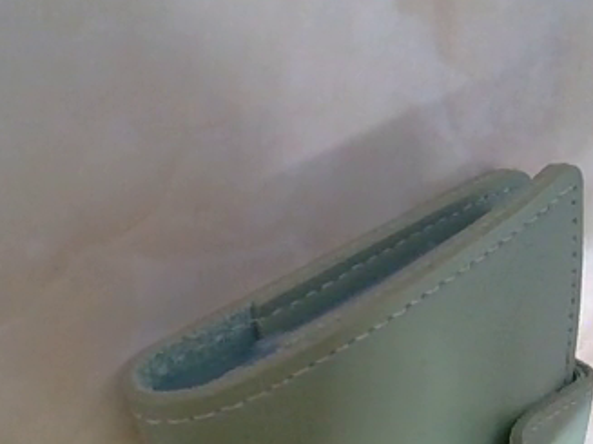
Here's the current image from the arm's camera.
range to the card holder seen at (403, 383): 9 centimeters
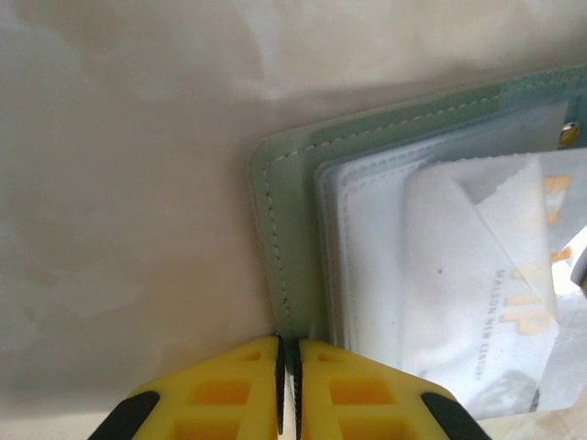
range to the card holder seen at (289, 230): 7 centimeters
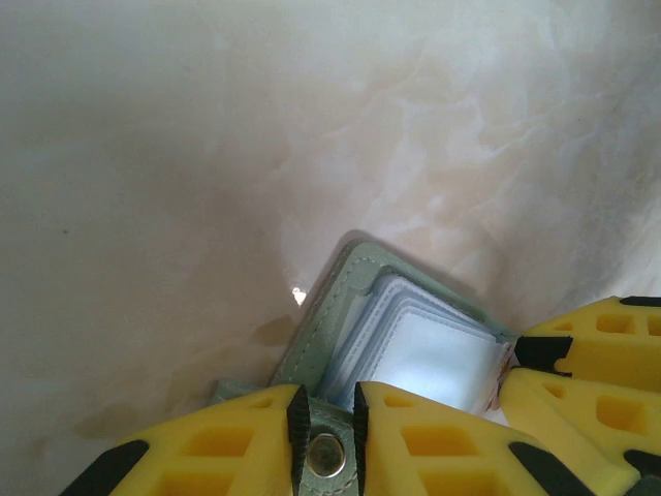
range to the card holder seen at (346, 300): 9 centimeters
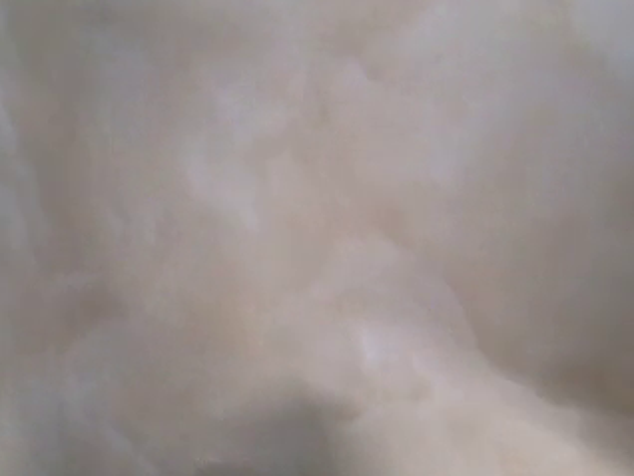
range to point (331, 259): 14 centimeters
